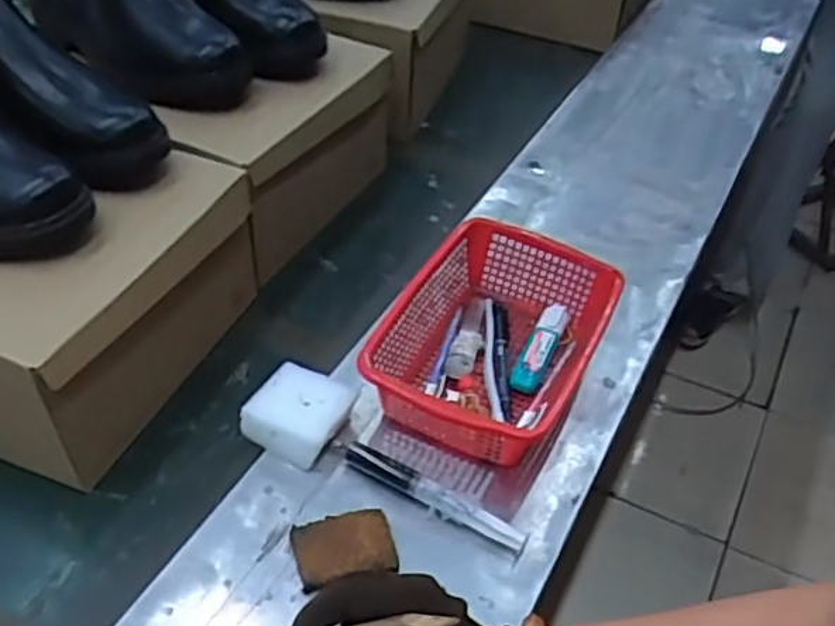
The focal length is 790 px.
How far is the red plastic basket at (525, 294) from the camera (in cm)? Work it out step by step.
Opposite edges: (534, 232), (435, 443)
Actual size ≈ 18.9 cm
Apparent size = √((534 − 435)² + (443 − 232)²) = 233 px
Depth = focal length × actual size ÷ apparent size = 790 × 18.9 ÷ 233 = 64.1 cm
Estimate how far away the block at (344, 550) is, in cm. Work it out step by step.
Opposite edges: (294, 561), (392, 536)
Actual size ≈ 6.9 cm
Apparent size = √((392 − 294)² + (561 − 536)²) = 101 px
Depth = focal length × actual size ÷ apparent size = 790 × 6.9 ÷ 101 = 54.0 cm
